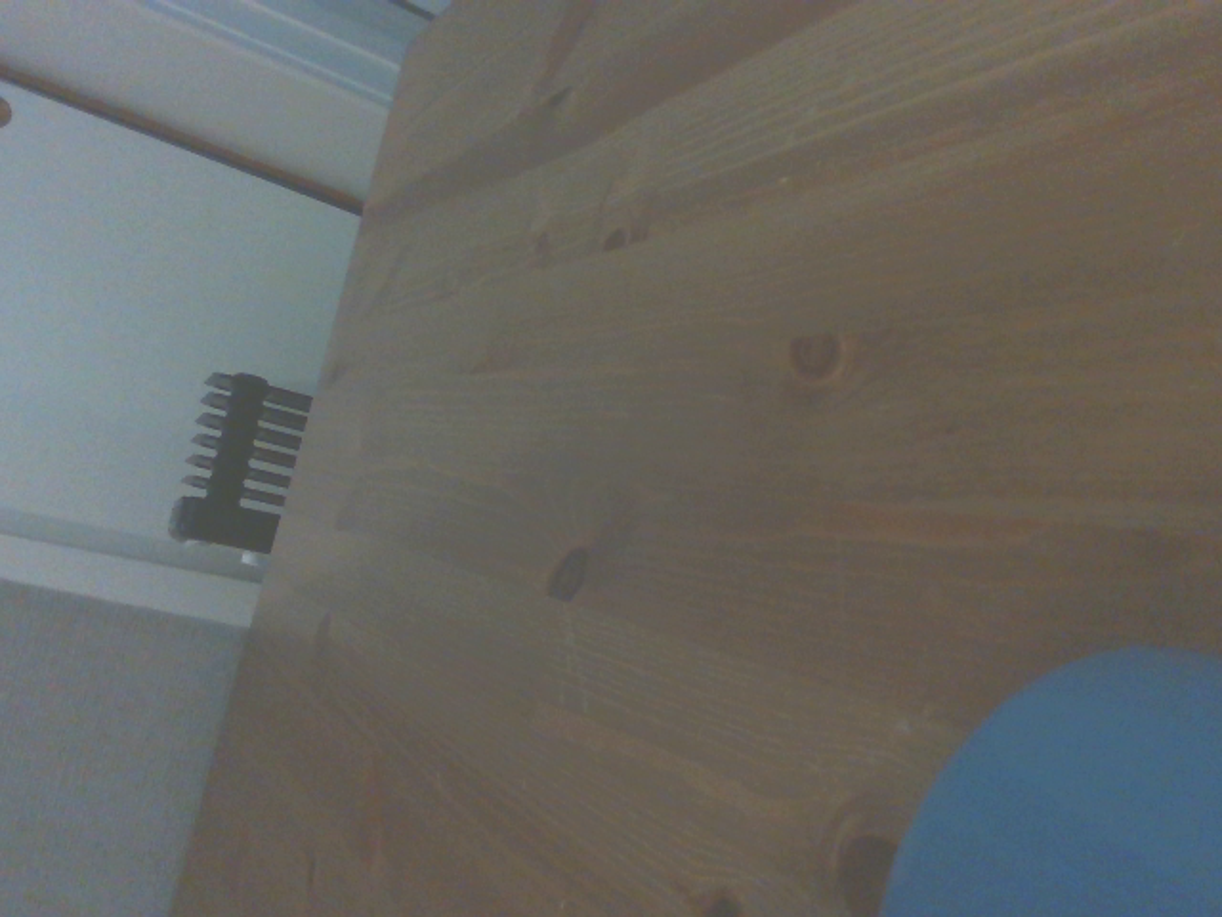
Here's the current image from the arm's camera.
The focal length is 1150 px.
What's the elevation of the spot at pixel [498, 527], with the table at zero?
0.0 cm
